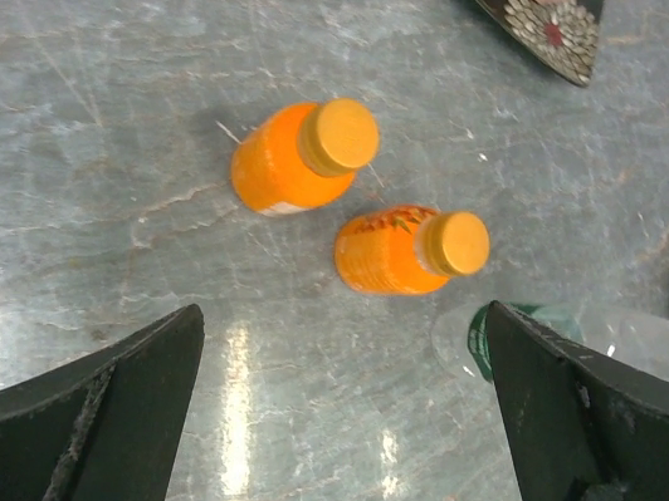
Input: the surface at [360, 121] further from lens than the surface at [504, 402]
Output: Yes.
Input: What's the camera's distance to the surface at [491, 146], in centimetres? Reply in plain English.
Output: It's about 47.5 centimeters away.
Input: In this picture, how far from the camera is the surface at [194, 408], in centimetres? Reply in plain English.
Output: About 32.7 centimeters.
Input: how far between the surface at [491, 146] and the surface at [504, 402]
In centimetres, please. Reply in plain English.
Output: The distance is about 38.8 centimeters.
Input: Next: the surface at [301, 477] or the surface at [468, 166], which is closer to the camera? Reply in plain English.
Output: The closer one is the surface at [301, 477].
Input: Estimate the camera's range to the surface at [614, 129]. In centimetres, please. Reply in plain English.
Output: It's 57.6 centimeters away.
